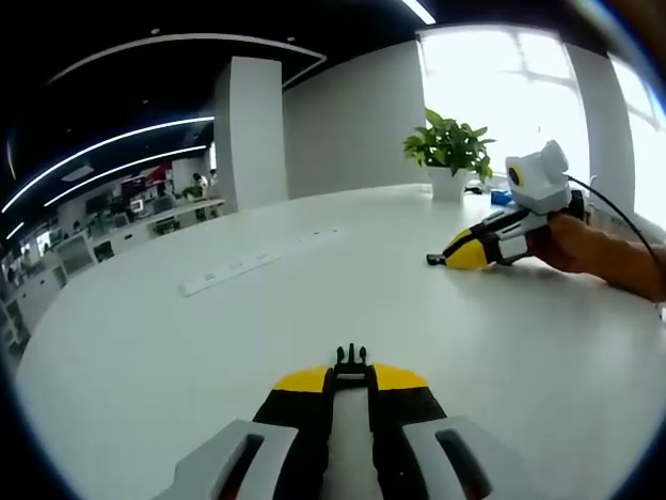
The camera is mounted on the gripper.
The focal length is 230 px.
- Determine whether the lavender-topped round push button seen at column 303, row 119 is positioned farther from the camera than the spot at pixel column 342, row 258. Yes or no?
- I can't see the lavender-topped round push button here.
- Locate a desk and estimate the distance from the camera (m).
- column 205, row 346, 0.148 m
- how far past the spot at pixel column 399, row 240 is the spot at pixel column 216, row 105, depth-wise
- The gap is 1.733 m.
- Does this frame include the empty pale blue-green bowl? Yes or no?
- No.
